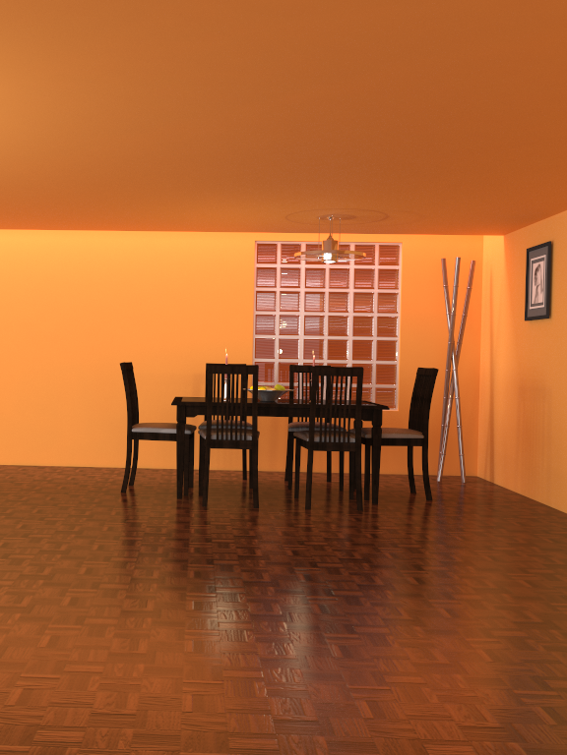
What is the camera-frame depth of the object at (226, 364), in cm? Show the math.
Edge pixels: (227, 347), (227, 391)
Physical span across the line of sight ~ 27.2 cm
Apparent span = 391 - 347 = 44 px
Focal length ~ 870 px
Depth = focal length * physical span / apparent span = 870 * 27.2 / 44 = 537.8 cm
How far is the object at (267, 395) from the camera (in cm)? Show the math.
Edge pixels: (246, 393), (287, 393)
Physical span across the line of sight ~ 25.2 cm
Apparent span = 287 - 246 = 41 px
Depth = focal length * physical span / apparent span = 870 * 25.2 / 41 = 534.7 cm
